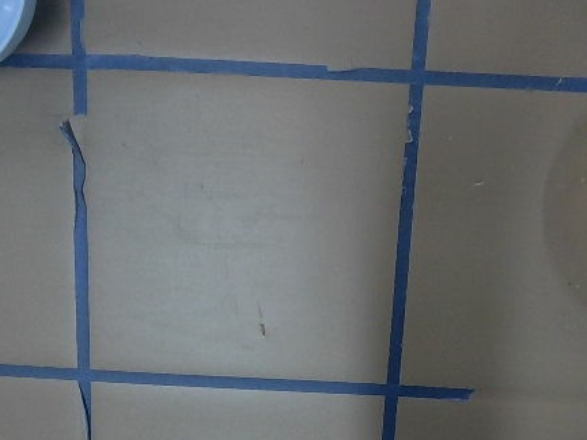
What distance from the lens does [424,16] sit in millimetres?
438

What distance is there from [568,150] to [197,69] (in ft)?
0.893

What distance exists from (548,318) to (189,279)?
0.274 metres

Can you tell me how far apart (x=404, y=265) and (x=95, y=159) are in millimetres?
240

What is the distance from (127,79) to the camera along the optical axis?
45.6cm

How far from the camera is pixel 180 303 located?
1.583 ft

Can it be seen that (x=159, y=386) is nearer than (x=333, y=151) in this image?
No

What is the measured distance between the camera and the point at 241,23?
0.446 meters

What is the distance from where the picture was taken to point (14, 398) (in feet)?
1.650

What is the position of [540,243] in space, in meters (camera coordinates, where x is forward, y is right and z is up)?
(0.460, 0.183, -0.018)

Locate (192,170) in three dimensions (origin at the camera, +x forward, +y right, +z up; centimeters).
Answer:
(46.5, -7.4, 3.6)

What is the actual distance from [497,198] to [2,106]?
36.5 cm

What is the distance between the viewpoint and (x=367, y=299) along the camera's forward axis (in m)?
0.474

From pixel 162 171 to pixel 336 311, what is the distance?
0.166 metres

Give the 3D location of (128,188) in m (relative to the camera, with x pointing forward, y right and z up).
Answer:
(0.470, -0.121, 0.023)

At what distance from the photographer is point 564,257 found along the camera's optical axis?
1.513ft

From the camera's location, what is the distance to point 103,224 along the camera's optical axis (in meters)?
0.475

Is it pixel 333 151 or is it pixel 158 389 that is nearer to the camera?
pixel 333 151

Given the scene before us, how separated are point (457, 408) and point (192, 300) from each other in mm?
222

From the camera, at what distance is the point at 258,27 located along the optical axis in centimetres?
44.6

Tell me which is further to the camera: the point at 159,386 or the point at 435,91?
the point at 159,386
